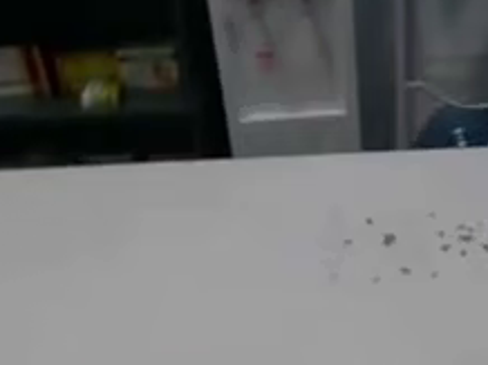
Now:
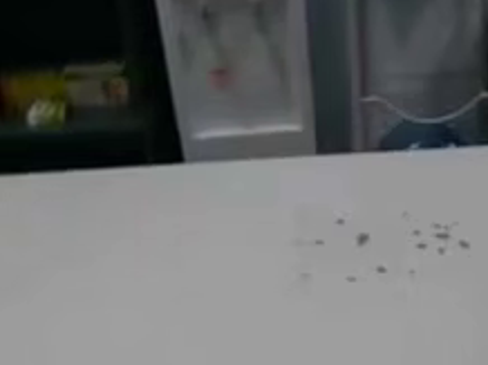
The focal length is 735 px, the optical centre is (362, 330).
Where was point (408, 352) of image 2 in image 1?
[424, 353]
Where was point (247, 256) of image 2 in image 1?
[278, 253]
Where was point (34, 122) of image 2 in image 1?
[88, 103]
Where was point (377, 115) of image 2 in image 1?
[421, 100]
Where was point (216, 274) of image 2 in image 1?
[248, 271]
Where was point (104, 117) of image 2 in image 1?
[154, 99]
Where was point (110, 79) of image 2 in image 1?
[161, 61]
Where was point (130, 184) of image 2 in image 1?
[173, 179]
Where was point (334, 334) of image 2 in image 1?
[356, 333]
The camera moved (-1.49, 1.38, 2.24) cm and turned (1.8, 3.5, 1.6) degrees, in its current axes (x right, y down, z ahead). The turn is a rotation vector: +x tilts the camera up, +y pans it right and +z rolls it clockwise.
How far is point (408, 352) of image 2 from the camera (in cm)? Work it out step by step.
In image 1: (424, 353)
Lens distortion: small
Corrected for the turn = (424, 353) rotated by (-1.8, -3.5, -1.6) degrees = (380, 375)
Disparity in x = 380 - 408 = -28 px
Pixels from centre = 380 - 362 = 18 px
Depth = (focal length × move right - pixels from centre × move ahead) / disparity = (735 × (-1.49) - 18 × 2.24) / (-28) = (-1095.15 - 40.32) / (-28) = -1135.47 / (-28) = 40.6 cm
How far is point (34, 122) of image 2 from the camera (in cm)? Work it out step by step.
In image 1: (88, 103)
Lens distortion: small
Corrected for the turn = (88, 103) rotated by (-1.8, -3.5, -1.6) degrees = (32, 131)
Disparity in y = 131 - 122 = 9 px, too small to triangulate
Depth by eye ≈ 166.1 cm
